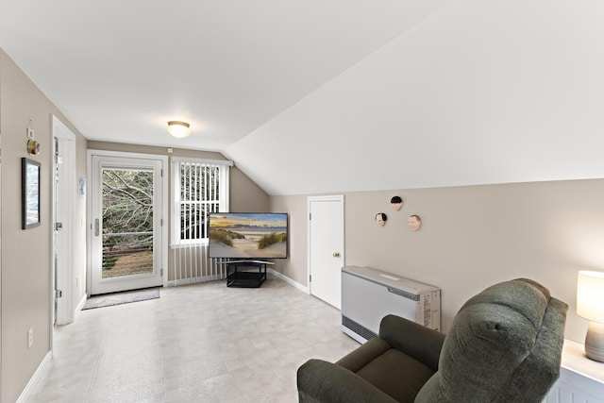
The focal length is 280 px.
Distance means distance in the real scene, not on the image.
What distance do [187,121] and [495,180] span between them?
304 centimetres

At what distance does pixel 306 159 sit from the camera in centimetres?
344

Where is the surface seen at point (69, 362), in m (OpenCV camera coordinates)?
(-2.04, 1.41, 2.48)

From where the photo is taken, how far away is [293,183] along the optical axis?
4355 millimetres

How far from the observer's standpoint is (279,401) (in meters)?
1.99

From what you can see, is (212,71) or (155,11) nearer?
(155,11)

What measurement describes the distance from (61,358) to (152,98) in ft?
8.13

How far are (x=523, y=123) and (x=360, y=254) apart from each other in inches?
83.5

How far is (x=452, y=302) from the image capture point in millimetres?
2312

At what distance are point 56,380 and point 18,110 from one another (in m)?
2.06

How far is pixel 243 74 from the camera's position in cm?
206

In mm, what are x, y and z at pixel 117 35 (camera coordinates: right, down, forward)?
(-1038, -934, 1591)

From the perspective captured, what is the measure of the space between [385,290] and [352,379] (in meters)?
1.38

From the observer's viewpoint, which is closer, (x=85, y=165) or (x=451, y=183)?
(x=451, y=183)

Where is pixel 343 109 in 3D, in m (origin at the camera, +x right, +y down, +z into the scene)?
(0.34, -0.76, 2.35)

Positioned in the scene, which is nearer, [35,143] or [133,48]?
[133,48]

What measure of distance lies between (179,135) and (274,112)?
1201 millimetres

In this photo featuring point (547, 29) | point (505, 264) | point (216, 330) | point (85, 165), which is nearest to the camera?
point (547, 29)

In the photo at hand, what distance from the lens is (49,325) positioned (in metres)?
2.53

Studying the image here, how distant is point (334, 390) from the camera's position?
4.17 ft

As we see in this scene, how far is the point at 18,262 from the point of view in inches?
75.7

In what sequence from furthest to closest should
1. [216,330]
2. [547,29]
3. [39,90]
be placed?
[216,330]
[39,90]
[547,29]

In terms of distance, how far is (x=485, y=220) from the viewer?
2.10m
